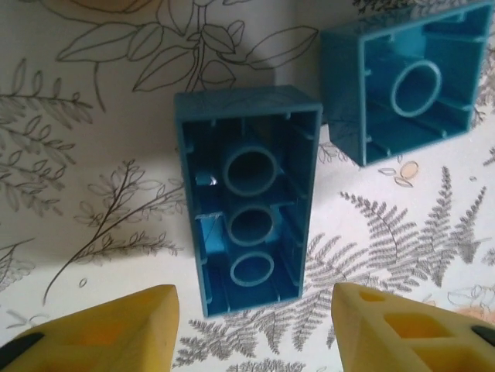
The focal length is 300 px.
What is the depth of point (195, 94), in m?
0.078
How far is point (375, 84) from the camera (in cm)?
7.2
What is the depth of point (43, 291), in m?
0.102
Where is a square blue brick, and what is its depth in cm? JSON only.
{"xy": [405, 81], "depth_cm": 7.4}
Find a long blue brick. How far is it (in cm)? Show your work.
Position in the image: (247, 205)
Edge pixels: (187, 206), (312, 189)
Size in pixels = sqrt((312 - 187)**2 + (206 - 189)**2) = 126 px
Actual size ~ 3.1 cm
Distance from the camera = focal length * actual size / size in pixels = 300 * 3.1 / 126 = 7.4 cm
